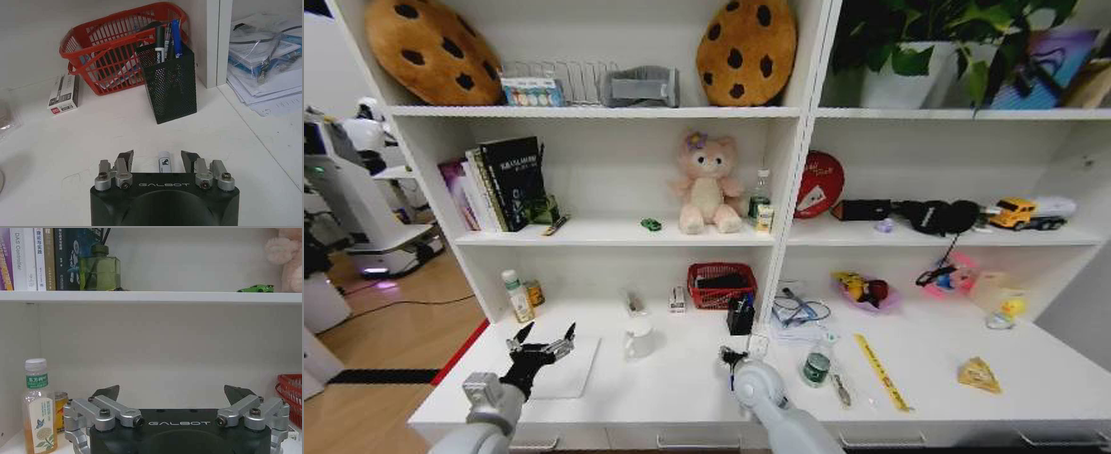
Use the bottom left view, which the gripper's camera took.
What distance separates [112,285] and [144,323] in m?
0.177

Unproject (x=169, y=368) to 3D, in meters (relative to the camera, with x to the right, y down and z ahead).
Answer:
(0.056, 0.084, 0.693)

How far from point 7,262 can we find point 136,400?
493mm

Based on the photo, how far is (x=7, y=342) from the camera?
0.545 meters

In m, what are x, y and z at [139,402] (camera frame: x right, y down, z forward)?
(-0.036, 0.193, 0.710)

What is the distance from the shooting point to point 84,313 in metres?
0.675

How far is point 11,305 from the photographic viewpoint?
0.556 metres

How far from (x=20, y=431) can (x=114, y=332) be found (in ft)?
1.168

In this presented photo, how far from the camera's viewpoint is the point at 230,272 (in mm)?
652

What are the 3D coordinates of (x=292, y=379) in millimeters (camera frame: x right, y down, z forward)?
(441, 120, 681)

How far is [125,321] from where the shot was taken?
0.676m

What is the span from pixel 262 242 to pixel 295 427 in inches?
20.82

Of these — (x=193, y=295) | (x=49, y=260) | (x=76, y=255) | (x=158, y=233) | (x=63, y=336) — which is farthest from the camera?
(x=63, y=336)

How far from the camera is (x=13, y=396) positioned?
0.567m

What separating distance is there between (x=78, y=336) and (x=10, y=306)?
19.5 cm

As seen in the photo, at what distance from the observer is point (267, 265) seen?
25.44 inches

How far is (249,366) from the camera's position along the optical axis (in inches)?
27.12

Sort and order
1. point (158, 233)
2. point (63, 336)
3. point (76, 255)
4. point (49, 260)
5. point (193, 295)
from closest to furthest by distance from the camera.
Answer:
point (193, 295)
point (49, 260)
point (76, 255)
point (158, 233)
point (63, 336)

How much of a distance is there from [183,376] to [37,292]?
17.92 inches

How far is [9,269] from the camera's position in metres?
0.489

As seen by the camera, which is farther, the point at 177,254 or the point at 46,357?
the point at 46,357

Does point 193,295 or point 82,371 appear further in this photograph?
point 82,371
